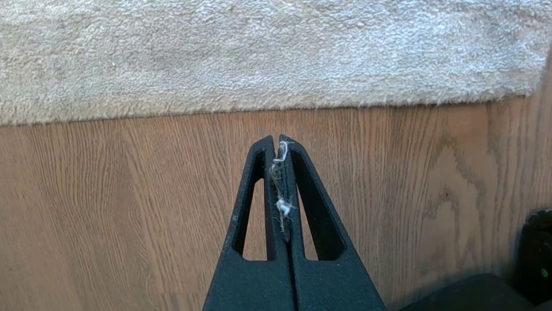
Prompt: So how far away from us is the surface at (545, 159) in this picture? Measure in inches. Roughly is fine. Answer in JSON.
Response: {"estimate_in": 19}

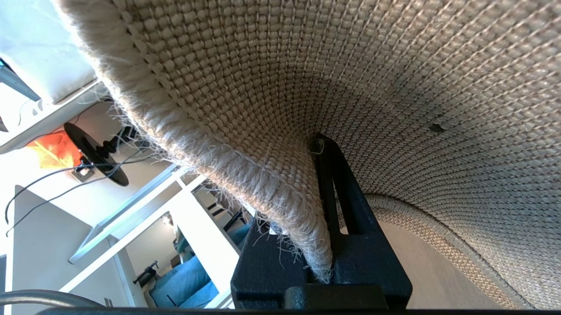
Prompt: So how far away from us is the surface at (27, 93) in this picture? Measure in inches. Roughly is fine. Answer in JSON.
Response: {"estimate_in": 42}

